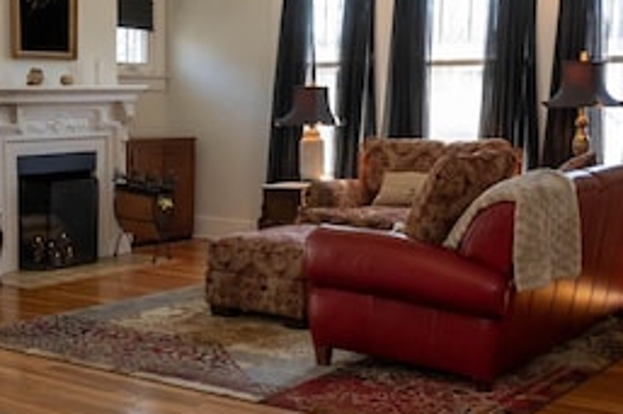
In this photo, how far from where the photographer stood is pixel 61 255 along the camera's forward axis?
7244mm

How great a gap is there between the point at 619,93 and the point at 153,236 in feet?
11.1

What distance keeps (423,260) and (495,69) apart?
3428 mm

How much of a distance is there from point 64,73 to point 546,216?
4.32 m

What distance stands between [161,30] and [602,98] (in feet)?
13.0

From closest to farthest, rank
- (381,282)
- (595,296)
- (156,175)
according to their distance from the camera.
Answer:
(381,282), (595,296), (156,175)

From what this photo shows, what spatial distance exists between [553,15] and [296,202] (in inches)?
83.9

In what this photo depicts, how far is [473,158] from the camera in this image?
4.38 meters

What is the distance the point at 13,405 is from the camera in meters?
4.02

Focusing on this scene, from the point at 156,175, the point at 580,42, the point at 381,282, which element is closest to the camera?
the point at 381,282

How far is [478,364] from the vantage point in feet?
14.0

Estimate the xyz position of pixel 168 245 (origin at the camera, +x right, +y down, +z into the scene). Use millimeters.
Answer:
(-1173, 317, 8382)

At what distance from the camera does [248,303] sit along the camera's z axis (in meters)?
5.56

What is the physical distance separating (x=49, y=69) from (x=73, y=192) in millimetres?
913

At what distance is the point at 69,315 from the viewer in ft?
18.4

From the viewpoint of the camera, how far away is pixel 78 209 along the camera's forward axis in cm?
743

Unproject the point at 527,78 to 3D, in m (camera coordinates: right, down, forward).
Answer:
(1.45, -0.87, 7.25)

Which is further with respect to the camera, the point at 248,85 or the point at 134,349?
the point at 248,85

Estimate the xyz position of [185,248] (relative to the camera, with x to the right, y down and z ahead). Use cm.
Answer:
(-102, 33, 830)

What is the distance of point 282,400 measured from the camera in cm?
415

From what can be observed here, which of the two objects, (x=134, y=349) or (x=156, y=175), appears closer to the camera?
(x=134, y=349)

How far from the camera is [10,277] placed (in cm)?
682
